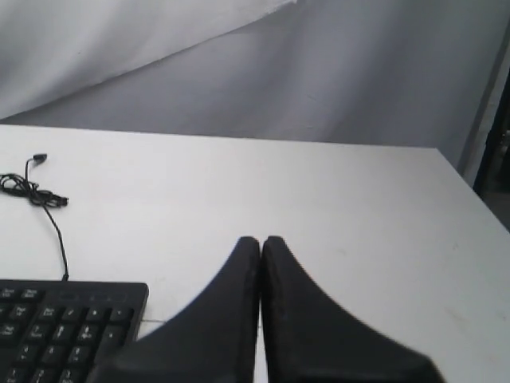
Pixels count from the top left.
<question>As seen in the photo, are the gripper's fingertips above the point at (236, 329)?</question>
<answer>Yes.</answer>
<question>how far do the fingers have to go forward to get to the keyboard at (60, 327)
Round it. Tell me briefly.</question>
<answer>6 inches along the approach axis.</answer>
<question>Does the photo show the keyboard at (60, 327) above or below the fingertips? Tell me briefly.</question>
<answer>In the photo, the keyboard at (60, 327) is below the fingertips.</answer>
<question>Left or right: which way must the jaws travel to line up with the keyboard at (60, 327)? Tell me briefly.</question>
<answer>Easy: left.</answer>
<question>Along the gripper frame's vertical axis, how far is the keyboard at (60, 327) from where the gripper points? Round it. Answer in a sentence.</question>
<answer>Moving 6 inches down aligns it.</answer>
